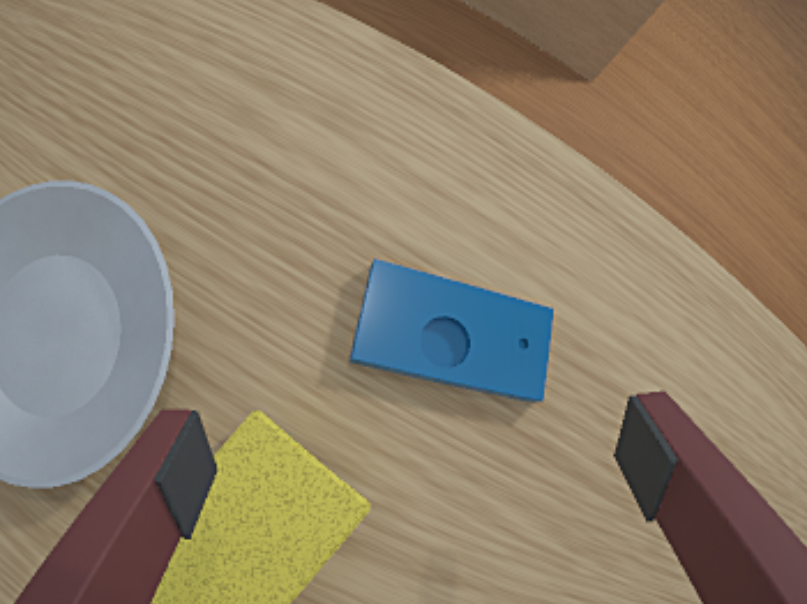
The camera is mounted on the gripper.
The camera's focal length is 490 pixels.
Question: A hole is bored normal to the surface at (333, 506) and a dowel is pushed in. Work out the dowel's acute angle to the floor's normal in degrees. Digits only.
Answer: 0

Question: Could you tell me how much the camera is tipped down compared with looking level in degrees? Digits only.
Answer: 70

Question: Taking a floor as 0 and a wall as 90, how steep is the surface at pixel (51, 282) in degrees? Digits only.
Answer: 0

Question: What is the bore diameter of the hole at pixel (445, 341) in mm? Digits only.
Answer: 24

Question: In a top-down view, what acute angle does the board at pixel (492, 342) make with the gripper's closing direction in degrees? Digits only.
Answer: 13

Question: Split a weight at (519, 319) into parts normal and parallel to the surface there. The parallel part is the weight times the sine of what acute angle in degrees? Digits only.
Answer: 0

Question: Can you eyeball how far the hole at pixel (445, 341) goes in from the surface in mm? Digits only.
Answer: 6

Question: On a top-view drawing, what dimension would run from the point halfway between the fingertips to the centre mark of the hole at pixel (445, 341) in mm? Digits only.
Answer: 62

